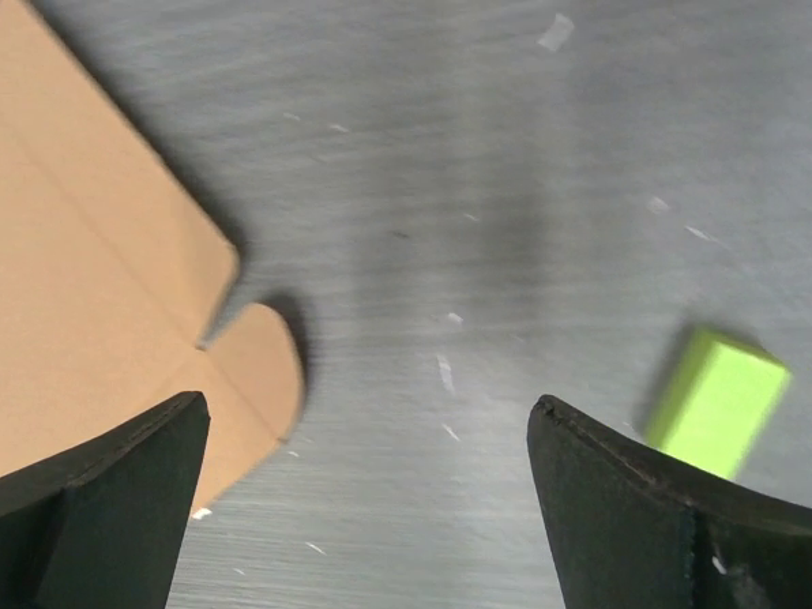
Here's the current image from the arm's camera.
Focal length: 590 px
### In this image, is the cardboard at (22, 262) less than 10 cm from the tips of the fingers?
No.

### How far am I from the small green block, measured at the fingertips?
13.5 cm.

